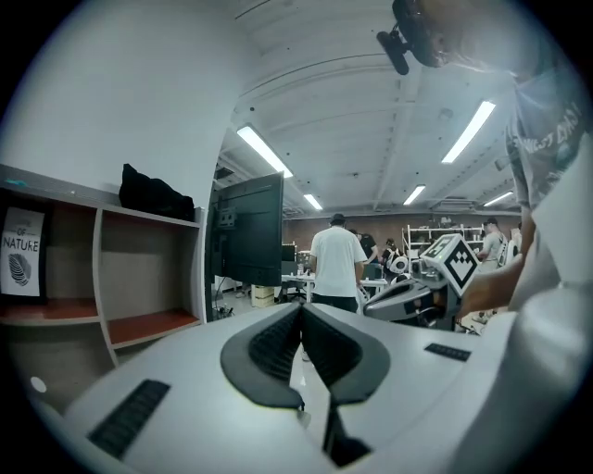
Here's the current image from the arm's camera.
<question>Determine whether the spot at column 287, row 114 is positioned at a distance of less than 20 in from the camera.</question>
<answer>no</answer>
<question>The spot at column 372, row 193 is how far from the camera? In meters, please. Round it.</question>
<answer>That's 3.70 m.</answer>
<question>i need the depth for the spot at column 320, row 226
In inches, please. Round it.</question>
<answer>181 in from the camera.</answer>
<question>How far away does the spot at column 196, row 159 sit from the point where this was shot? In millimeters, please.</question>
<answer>Approximately 430 mm.</answer>
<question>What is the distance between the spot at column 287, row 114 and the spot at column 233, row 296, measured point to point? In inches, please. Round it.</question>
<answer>Around 150 in, point to point.</answer>
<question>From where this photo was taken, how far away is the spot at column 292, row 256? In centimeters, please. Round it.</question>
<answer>250 cm.</answer>
